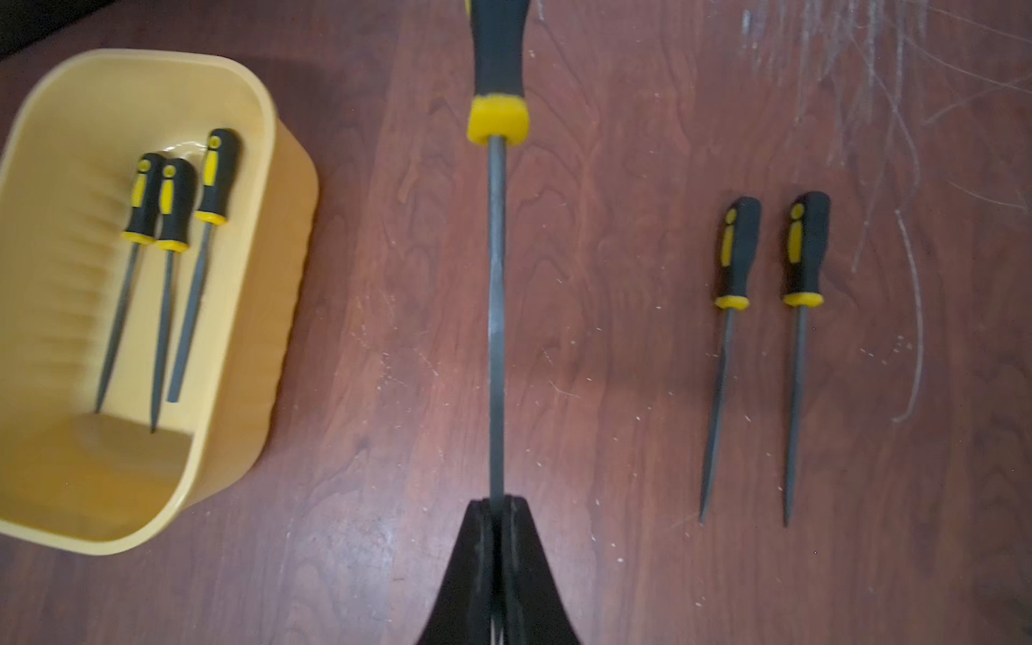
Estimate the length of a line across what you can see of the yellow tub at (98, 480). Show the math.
Physical size ≈ 24.6 cm
Edge pixels: (158, 51), (158, 531)
Size in the image = 531 - 51 = 480 px
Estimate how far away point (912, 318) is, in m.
0.21
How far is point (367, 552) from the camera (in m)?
0.22
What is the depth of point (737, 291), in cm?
20.9
